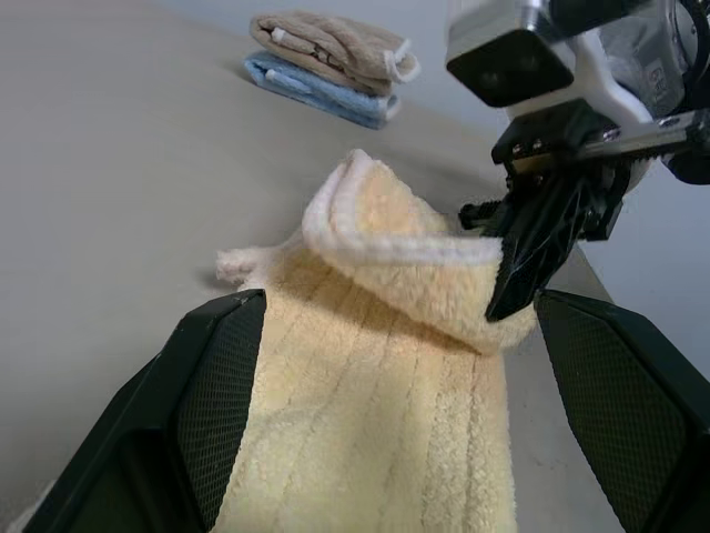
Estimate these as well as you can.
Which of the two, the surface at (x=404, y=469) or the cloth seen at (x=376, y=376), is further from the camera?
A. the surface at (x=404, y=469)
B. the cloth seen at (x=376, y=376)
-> B.
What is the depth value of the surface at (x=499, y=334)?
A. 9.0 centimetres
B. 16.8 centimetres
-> B.
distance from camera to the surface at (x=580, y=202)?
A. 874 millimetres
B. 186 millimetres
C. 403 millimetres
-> B.
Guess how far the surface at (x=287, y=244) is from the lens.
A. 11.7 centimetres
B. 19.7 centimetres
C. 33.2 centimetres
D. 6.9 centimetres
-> B.
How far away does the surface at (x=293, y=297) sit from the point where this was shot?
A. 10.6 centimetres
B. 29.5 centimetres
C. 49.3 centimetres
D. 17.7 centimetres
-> D.
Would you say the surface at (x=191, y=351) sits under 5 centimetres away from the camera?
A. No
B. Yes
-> A.
